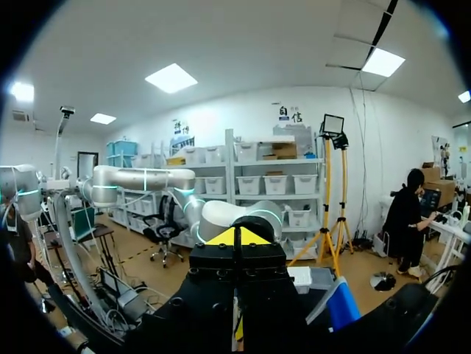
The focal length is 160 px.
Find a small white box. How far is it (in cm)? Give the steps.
Pixel: (249, 184)
Endpoints: (238, 185), (259, 185)
Size in pixels = 259 - 238 = 21 px
Physical size ~ 25.2 cm
Distance from the camera = focal length * physical size / size in pixels = 160 * 25.2 / 21 = 192.0 cm
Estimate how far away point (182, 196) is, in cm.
63.7
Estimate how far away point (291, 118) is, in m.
2.207
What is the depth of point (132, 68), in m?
1.359
